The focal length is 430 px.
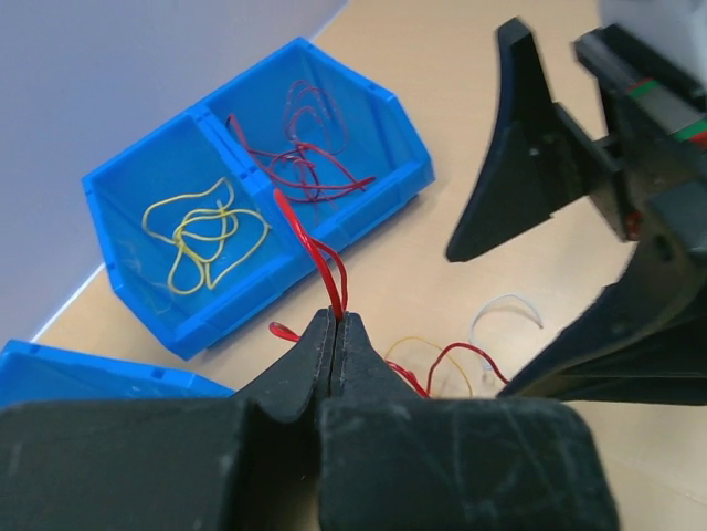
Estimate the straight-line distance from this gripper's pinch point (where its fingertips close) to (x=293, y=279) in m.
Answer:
0.27

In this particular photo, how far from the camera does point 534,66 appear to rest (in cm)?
17.4

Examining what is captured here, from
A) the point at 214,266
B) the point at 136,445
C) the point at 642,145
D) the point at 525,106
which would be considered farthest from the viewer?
the point at 214,266

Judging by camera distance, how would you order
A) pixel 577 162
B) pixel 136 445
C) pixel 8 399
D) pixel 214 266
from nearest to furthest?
1. pixel 136 445
2. pixel 577 162
3. pixel 8 399
4. pixel 214 266

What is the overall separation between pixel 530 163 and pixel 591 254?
21.0 centimetres

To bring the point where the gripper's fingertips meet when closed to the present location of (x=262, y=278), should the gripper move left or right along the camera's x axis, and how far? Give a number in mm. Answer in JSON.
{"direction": "left", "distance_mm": 81}

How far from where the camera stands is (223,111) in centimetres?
50.8

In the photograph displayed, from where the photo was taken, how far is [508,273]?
0.39 meters

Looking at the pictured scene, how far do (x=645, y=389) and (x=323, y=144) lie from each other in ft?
1.55

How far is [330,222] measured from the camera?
0.41 metres

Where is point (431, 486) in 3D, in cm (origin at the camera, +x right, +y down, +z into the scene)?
(0.5, 1.5, 3.0)

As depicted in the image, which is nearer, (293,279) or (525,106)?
(525,106)

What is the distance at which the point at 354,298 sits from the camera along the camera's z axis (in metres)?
0.42

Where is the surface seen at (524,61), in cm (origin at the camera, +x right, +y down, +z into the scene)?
(6.7, -8.4, 17.2)

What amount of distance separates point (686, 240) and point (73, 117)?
584mm

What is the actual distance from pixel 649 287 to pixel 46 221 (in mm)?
589

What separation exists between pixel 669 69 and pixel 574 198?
108 millimetres

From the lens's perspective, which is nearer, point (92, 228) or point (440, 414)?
point (440, 414)

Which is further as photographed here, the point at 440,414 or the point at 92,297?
the point at 92,297

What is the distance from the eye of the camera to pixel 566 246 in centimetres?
38.4

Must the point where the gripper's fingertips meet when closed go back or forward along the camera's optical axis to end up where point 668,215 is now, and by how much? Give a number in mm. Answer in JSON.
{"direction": "back", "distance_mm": 48}

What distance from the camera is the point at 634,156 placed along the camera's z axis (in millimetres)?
139

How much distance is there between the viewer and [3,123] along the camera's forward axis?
0.44 metres

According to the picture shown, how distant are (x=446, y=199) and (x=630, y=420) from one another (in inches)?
10.10

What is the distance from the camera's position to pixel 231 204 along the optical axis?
21.26 inches

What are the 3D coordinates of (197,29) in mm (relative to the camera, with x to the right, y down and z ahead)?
(-214, -324, 573)

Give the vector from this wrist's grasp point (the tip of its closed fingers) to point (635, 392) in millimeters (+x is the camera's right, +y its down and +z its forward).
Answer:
(114, 31, 17)
